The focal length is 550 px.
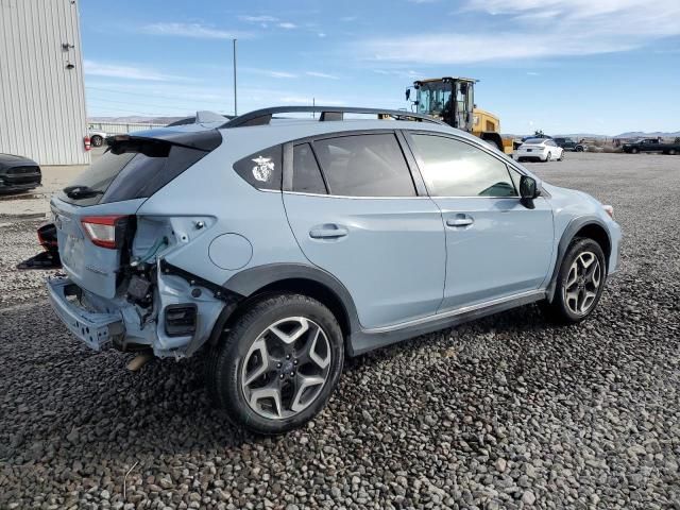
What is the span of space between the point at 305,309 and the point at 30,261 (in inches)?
81.4

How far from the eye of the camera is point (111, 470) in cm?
268

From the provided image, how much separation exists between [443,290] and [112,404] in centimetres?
216

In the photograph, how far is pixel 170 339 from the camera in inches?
104

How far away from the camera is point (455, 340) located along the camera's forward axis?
167 inches

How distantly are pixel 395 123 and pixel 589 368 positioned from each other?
7.06 ft

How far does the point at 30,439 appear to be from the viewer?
292 cm

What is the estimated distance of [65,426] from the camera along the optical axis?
9.96 ft

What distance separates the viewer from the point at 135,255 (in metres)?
2.71

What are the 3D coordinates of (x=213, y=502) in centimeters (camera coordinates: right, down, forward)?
(-58, 112, 247)

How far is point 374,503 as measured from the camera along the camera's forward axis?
2475 mm

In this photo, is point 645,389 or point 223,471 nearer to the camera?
point 223,471

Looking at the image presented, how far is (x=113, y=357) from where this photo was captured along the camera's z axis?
3898mm

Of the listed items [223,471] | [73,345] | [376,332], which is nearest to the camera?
[223,471]

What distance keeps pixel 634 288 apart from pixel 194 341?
471 cm

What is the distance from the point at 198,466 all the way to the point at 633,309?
408cm

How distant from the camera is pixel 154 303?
266cm

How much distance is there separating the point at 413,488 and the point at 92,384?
7.14 feet

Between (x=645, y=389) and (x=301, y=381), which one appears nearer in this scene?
(x=301, y=381)

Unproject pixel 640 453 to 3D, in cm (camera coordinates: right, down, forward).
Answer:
(156, 103, 283)

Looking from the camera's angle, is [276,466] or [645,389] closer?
[276,466]

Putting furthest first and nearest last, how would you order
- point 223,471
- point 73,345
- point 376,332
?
point 73,345 → point 376,332 → point 223,471

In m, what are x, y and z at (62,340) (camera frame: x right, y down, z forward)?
(-2.13, 0.65, 4.18)
